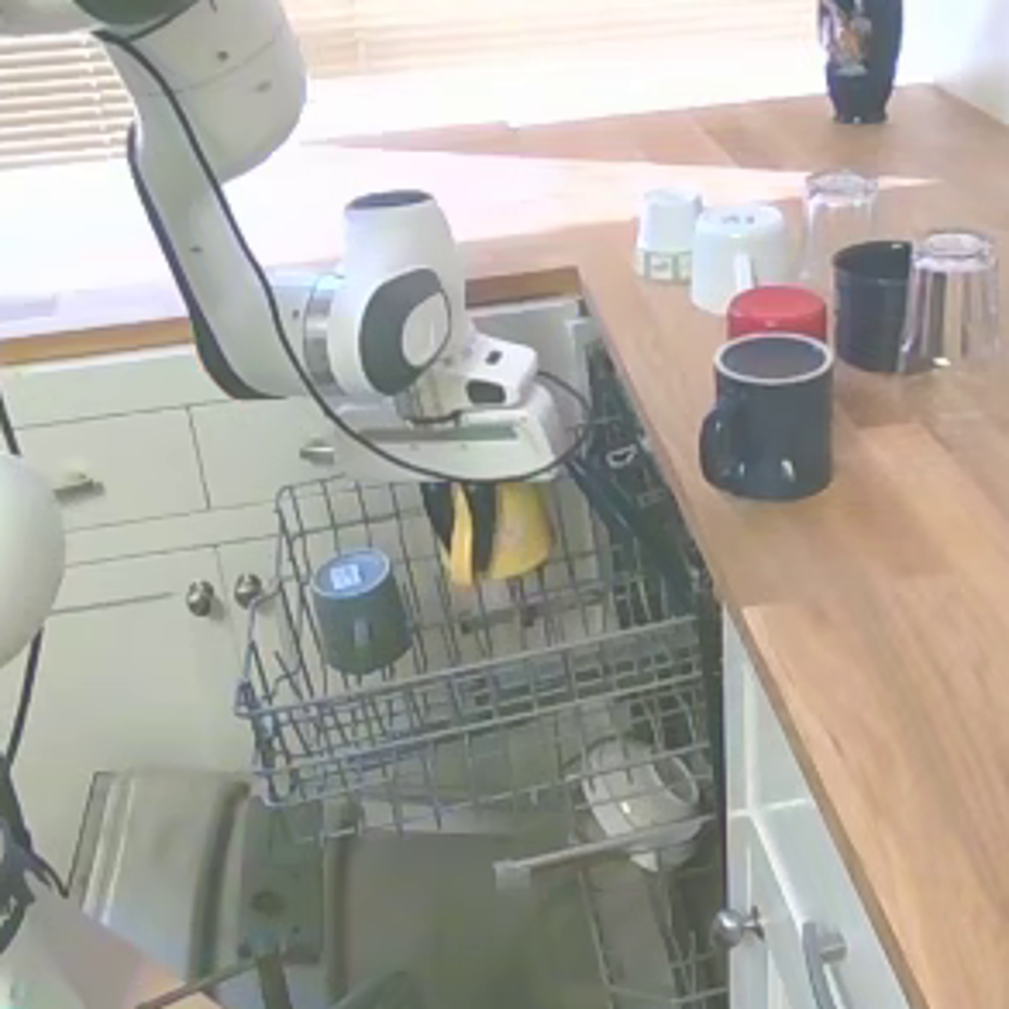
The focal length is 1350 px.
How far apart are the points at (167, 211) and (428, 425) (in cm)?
31.0
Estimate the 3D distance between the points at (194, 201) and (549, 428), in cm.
36.3
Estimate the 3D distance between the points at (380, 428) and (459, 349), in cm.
11.2
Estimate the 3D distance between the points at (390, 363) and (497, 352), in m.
0.152
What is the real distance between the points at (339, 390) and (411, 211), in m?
0.146
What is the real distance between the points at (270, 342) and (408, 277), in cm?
10.9
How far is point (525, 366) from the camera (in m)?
1.100
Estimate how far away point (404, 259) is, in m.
0.998
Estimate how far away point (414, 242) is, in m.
1.019
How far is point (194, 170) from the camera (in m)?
0.853
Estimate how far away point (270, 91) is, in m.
0.799
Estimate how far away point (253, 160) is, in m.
0.835
